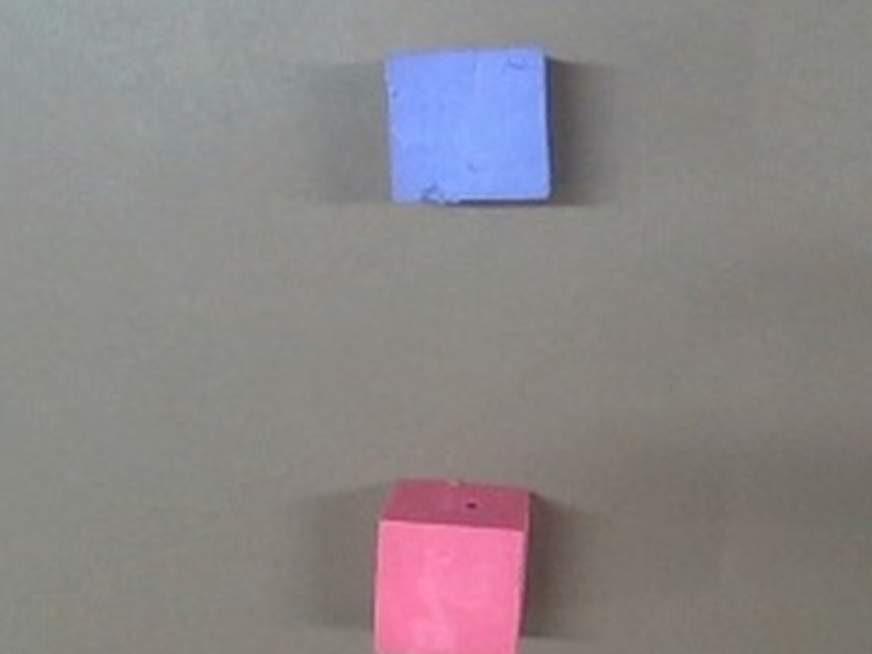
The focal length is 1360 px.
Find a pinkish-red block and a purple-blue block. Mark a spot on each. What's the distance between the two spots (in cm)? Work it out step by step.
Pinkish-red block: at (453, 540), depth ≈ 55.5 cm
Purple-blue block: at (471, 138), depth ≈ 53.2 cm
Gap across the image ≈ 16.2 cm
Depth gap = 55.5 − 53.2 = 2.3 cm
Distance = √(gap across the image² + depth gap²) = √(16.2² + 2.3²) = 16.4 cm
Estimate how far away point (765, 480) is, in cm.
60.6
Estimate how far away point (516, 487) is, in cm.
61.0
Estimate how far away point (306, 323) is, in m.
0.60
